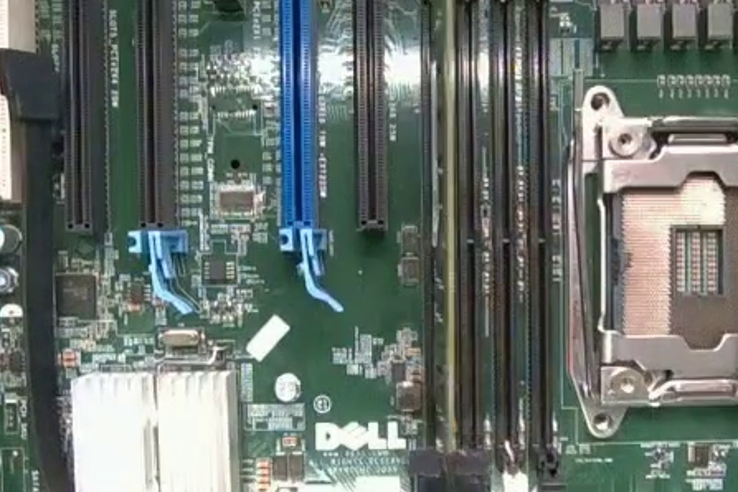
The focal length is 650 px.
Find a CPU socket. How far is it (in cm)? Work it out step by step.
Location: (697, 210)
Edges: (694, 117), (699, 405)
Size in the image = sqrt((699 - 694)**2 + (405 - 117)**2) = 288 px
Actual size ~ 8.3 cm
Distance from the camera = focal length * actual size / size in the image = 650 * 8.3 / 288 = 18.7 cm
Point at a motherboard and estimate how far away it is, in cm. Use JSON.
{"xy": [433, 156], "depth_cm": 19.0}
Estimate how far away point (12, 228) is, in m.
0.186
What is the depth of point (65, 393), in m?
0.190
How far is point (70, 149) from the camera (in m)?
0.183
